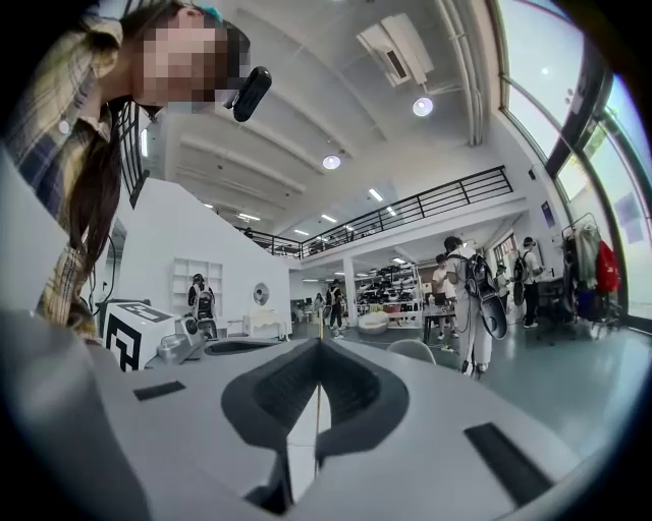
Prompt: i need the depth for point (349, 328)
Use m.
Response: 4.62

Prompt: I'd like to know which is nearer the camera: point (366, 289) or point (216, 220).
Response: point (216, 220)

Prompt: Distance of point (250, 189) from the lens? Use m.
Response: 5.90

Prompt: Is point (437, 209) less than 2m away from where the picture was taken?
Response: nope

Prompt: Camera-to-point (339, 208) range? Use m.
Response: 7.02

Prompt: Range to point (351, 311)? Use m.
Response: 4.67

Prompt: Say how far point (366, 289) is from point (339, 208). Use m.
Response: 4.20

